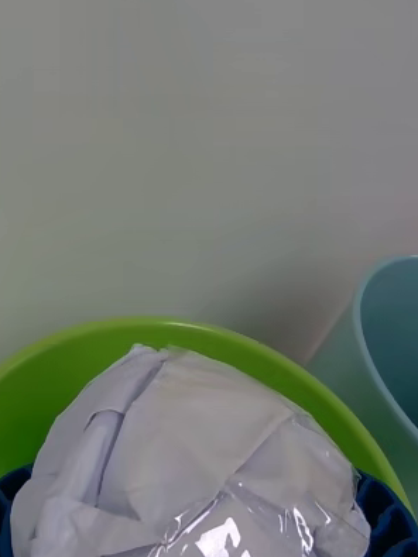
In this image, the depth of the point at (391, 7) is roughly 28.9 centimeters.
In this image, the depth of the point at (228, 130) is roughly 29.7 centimeters.
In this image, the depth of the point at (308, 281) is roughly 42.2 centimeters.
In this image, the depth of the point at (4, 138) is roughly 24.7 centimeters.
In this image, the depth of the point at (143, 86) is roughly 25.9 centimeters.
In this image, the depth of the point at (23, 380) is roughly 20.1 centimeters.
